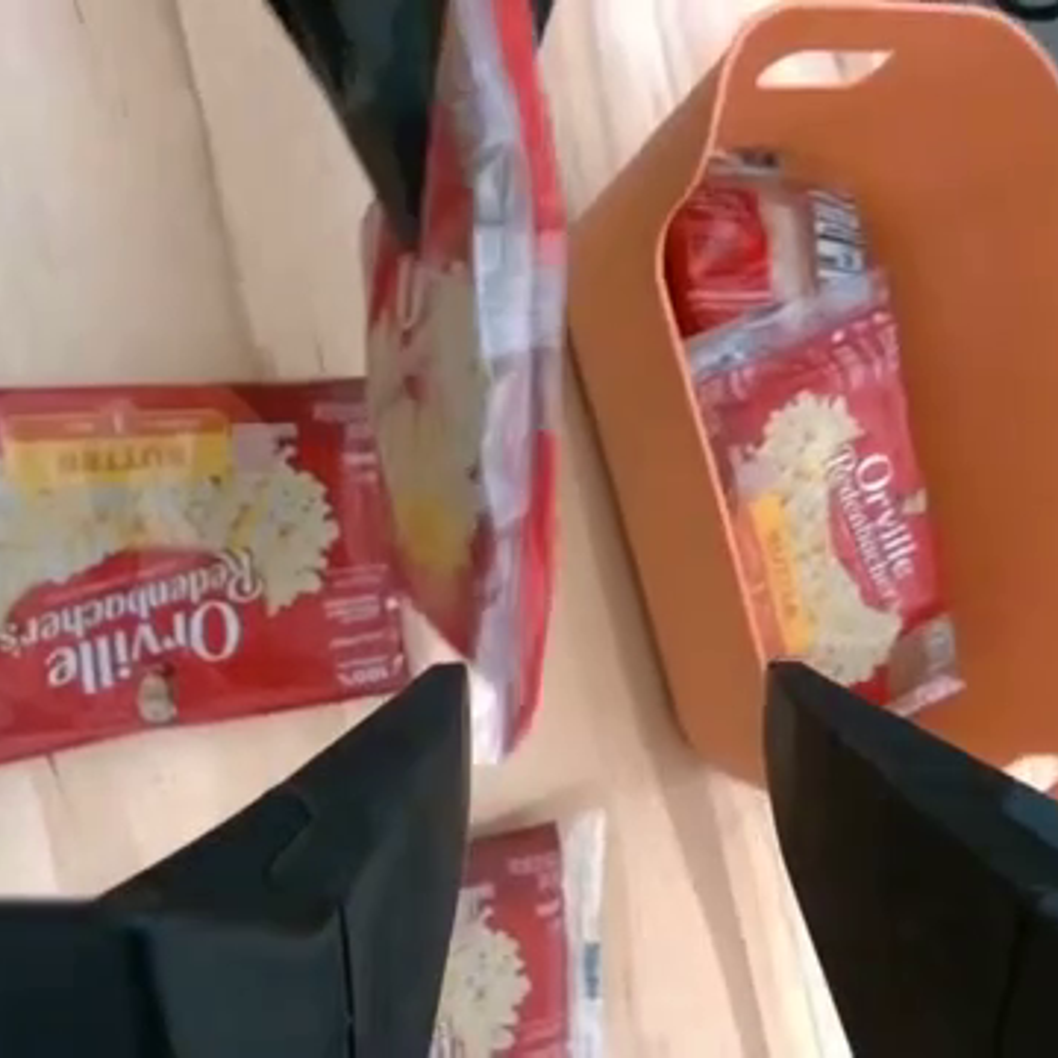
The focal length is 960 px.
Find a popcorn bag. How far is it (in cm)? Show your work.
Location: (95, 553)
Edges: (78, 390), (115, 732)
Size in pixels = √((115 − 78)² + (732 − 390)²) = 344 px
Physical size ≈ 9.8 cm
Distance = focal length × physical size / size in pixels = 960 × 9.8 / 344 = 27.3 cm
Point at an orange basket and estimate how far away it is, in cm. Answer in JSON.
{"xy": [944, 136], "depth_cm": 37.9}
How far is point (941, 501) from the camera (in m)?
0.429
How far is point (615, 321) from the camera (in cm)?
33.5
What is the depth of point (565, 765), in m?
0.354
